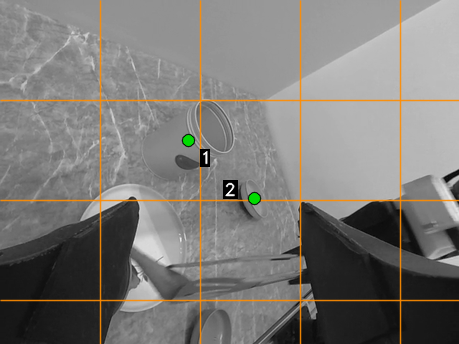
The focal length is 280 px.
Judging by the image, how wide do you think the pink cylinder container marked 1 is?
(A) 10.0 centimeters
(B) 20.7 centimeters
(A)
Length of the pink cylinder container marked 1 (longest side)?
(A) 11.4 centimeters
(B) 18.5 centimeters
(B)
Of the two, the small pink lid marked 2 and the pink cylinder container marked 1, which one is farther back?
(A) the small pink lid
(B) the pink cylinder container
(A)
